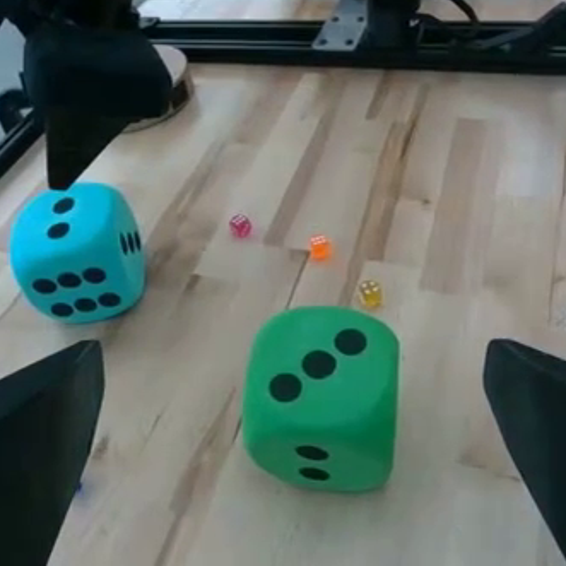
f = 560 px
side-to-side offset of the green die at x=324, y=397 from fingertips
A: 1 in right
B: 1 in left
Answer: A
Tool tip moves 3.6 in along its heading. Still short of the green die at x=324, y=397 afterwards?
A: No
B: Yes
Answer: B
